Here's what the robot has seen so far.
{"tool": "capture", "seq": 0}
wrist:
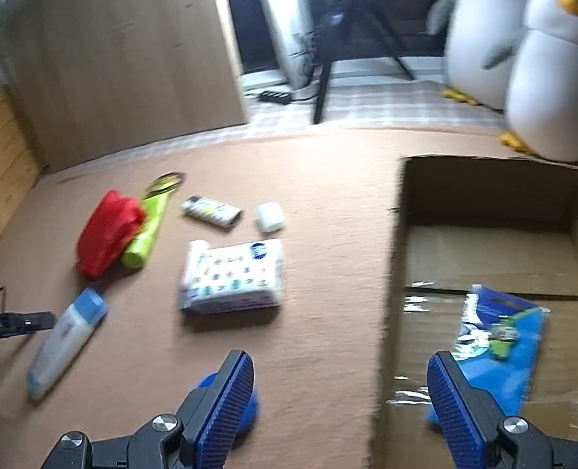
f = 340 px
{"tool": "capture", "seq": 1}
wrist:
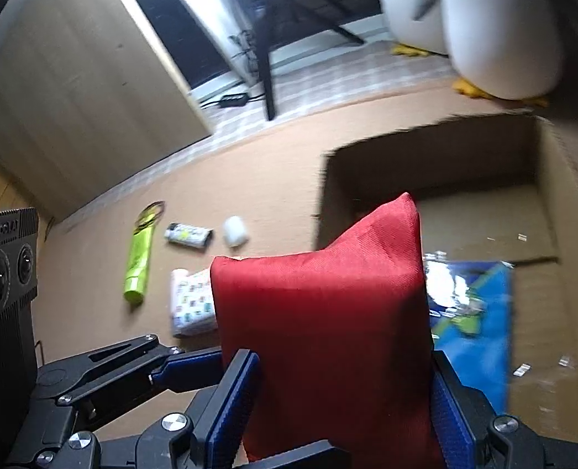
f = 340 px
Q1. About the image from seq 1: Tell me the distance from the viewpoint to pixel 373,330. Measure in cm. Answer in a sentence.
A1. Seen from the camera, pixel 373,330 lies at a depth of 9.7 cm.

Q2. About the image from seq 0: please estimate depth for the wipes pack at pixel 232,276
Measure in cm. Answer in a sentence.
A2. The camera is separated from the wipes pack at pixel 232,276 by 26.7 cm.

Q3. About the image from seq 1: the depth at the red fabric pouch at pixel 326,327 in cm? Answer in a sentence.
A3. The depth of the red fabric pouch at pixel 326,327 is 10.4 cm.

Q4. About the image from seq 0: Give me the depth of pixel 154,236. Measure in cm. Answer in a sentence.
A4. Relative to the camera, pixel 154,236 sits at a depth of 37.8 cm.

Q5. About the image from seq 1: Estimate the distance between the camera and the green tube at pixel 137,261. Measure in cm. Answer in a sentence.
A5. The camera's distance to the green tube at pixel 137,261 comes out to 40.1 cm.

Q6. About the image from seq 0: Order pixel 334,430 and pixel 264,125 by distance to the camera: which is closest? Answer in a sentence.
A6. The nearer to the camera, of pixel 334,430 and pixel 264,125, is pixel 334,430.

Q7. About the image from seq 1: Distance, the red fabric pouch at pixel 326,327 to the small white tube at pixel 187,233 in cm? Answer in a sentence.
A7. The distance separating the red fabric pouch at pixel 326,327 and the small white tube at pixel 187,233 is roughly 31.2 cm.

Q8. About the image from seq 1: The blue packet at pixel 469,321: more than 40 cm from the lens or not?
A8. no

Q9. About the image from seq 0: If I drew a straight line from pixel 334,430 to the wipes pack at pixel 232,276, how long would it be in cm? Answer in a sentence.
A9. The vector from pixel 334,430 to the wipes pack at pixel 232,276 has a length of 13.8 cm.

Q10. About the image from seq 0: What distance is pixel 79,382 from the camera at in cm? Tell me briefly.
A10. The depth of pixel 79,382 is 27.5 cm.

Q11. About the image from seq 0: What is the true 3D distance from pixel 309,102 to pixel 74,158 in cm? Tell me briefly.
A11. distance from pixel 309,102 to pixel 74,158 is roughly 52.3 cm

